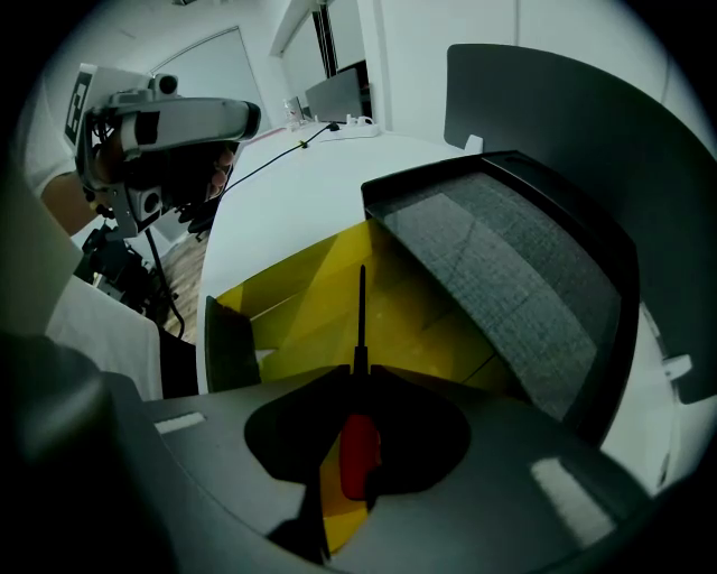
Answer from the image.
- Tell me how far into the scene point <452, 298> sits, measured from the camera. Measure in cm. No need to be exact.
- 8 cm.
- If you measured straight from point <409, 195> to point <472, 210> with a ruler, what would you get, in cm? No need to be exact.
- 5 cm.
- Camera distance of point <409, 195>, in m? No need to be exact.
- 0.13 m.
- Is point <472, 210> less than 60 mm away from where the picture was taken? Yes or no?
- No.
